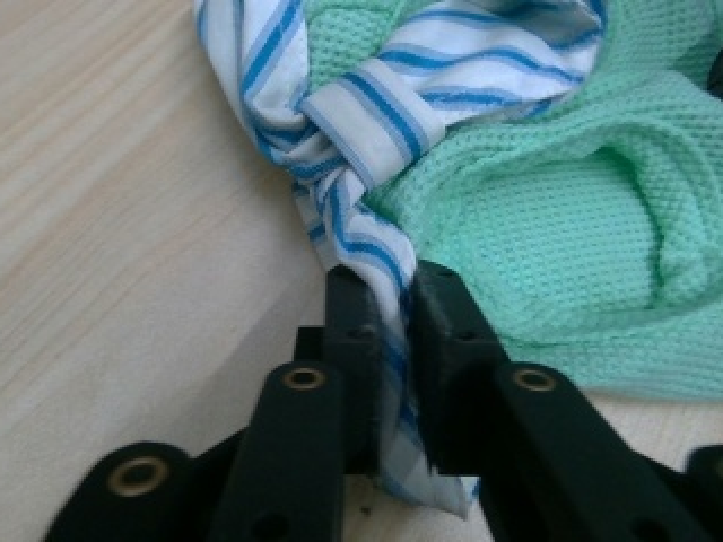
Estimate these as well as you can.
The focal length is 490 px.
How far back from the lens is the striped cloth at pixel (364, 242), in centimetres?
~9.3cm
Order the point at (127, 91) and the point at (364, 287) by distance to the camera: which is closest?
the point at (364, 287)
Checking: how far is the point at (364, 287) from the point at (127, 91), in centimetres?
~8.9cm
Please compute the straight-line distance between the point at (570, 333) and the striped cloth at pixel (364, 242). Answer in centimetres.
~4.4cm
How far are the point at (337, 409) and the point at (443, 84) from each other, in centimetres?
~6.8cm
For this image, determine the depth of the point at (443, 84). Answer in centimetres.
~9.8cm
